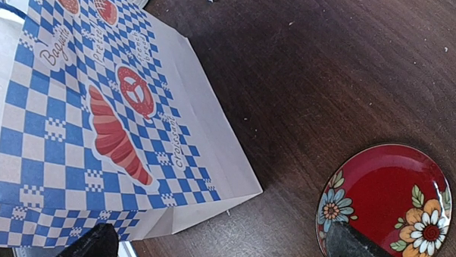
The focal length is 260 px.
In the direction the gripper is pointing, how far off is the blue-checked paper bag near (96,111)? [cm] 7.1cm
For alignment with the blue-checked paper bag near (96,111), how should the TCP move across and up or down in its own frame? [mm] left by 77mm; up by 25mm
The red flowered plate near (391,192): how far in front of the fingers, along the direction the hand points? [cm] 10.7cm
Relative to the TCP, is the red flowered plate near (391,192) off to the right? yes
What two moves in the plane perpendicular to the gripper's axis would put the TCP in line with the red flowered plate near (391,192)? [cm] right by 18.8cm; down by 9.0cm
